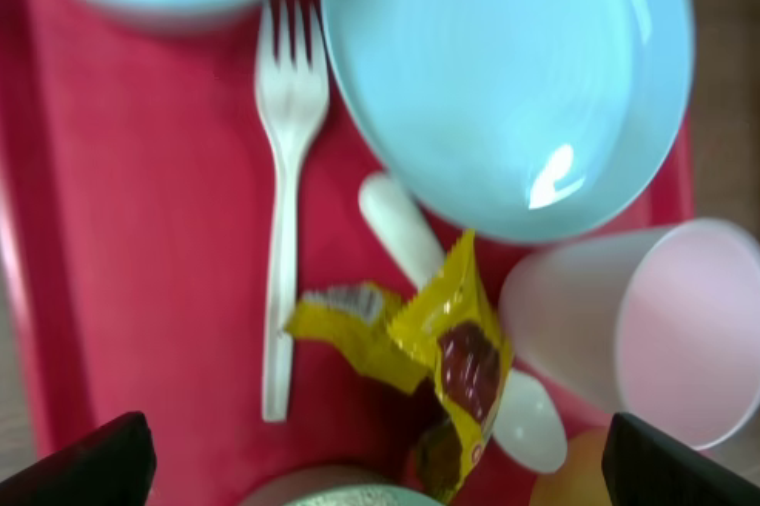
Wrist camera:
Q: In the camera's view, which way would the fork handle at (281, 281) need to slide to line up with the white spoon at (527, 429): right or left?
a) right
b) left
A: a
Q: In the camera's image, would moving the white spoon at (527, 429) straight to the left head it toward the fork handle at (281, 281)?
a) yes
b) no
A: a
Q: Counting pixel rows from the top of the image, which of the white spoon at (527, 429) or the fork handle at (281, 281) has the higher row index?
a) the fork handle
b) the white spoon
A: b
